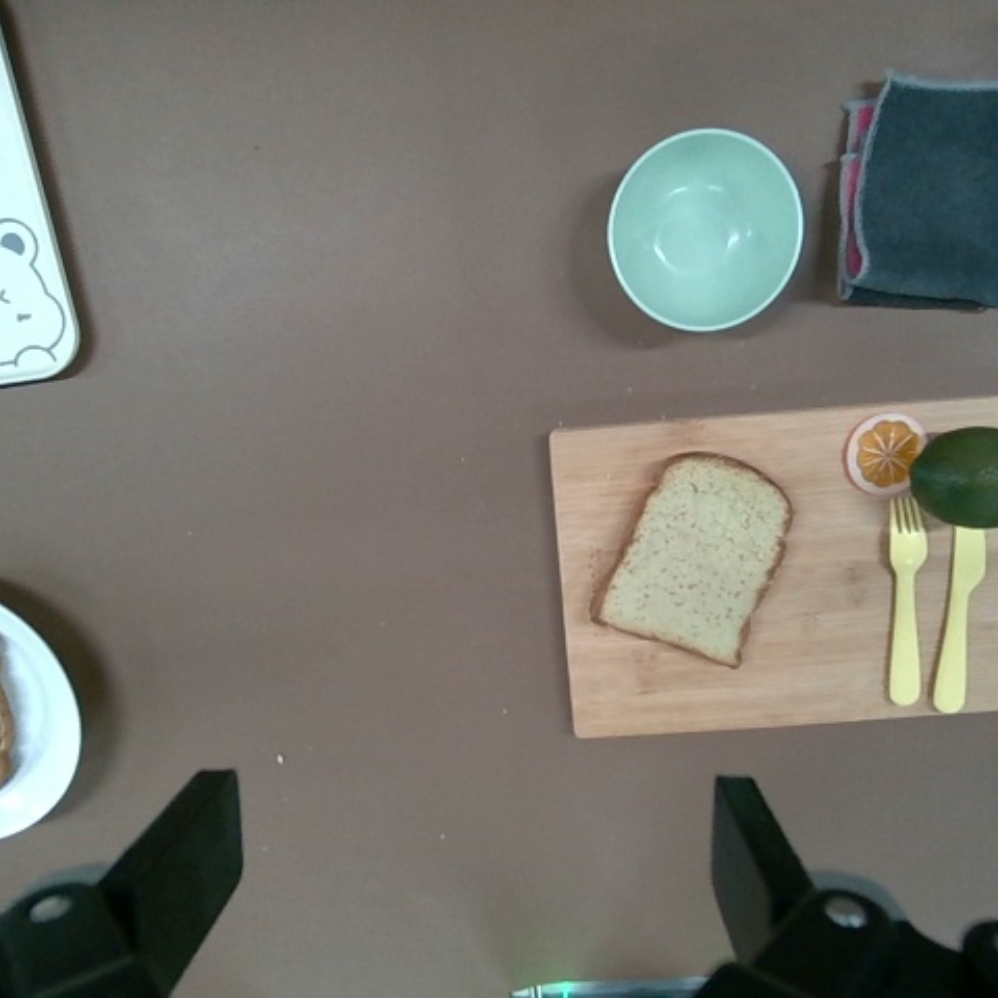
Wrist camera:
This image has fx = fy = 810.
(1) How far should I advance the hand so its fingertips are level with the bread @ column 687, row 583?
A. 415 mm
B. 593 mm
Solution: A. 415 mm
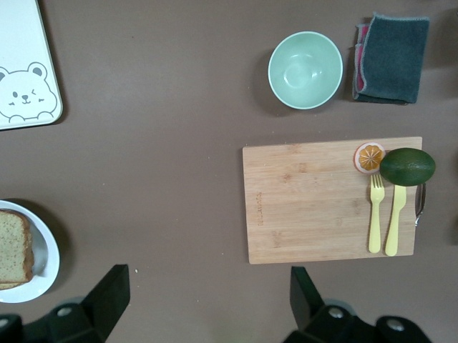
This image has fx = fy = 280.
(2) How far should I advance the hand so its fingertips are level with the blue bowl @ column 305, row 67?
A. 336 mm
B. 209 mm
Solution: A. 336 mm
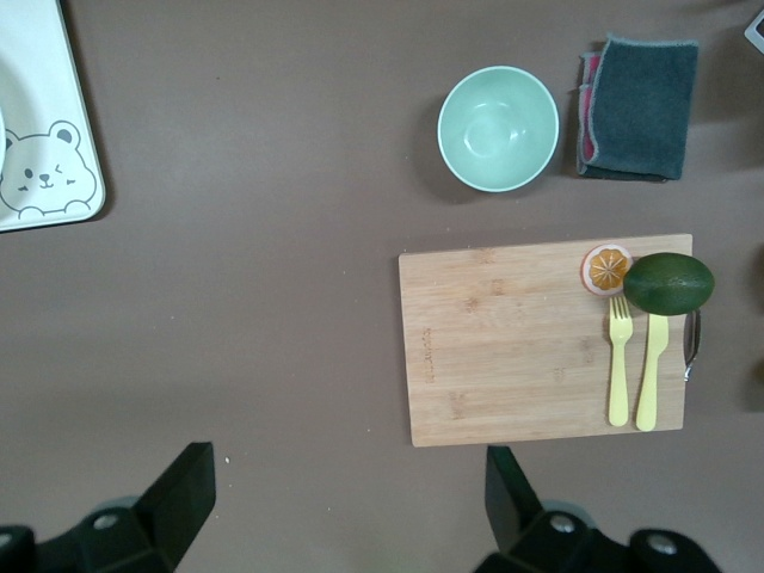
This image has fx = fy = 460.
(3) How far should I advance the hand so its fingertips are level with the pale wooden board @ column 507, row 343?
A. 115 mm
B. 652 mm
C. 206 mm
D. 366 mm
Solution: D. 366 mm
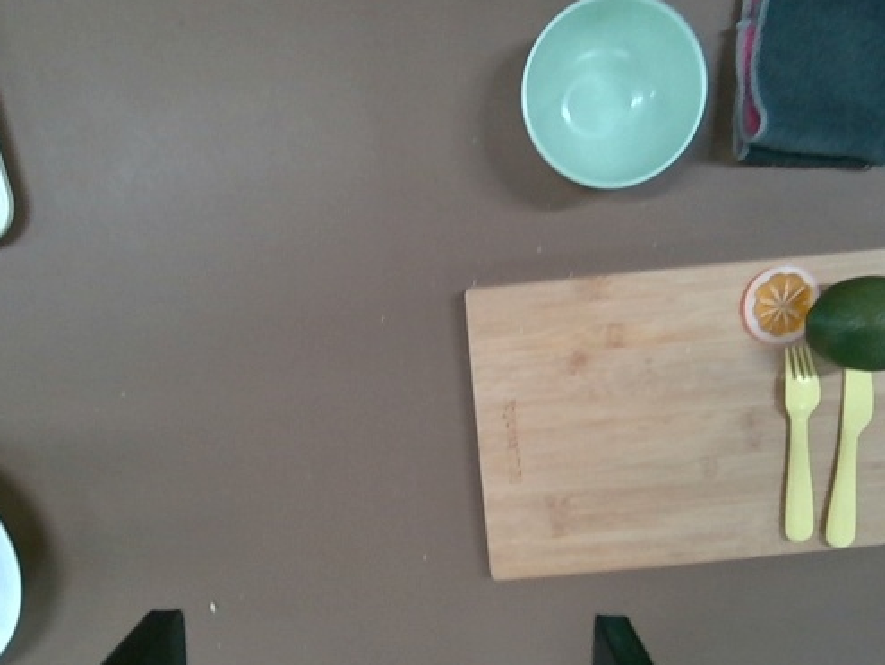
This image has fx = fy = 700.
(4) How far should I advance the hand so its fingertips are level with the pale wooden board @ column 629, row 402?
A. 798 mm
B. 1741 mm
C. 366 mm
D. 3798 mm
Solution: C. 366 mm
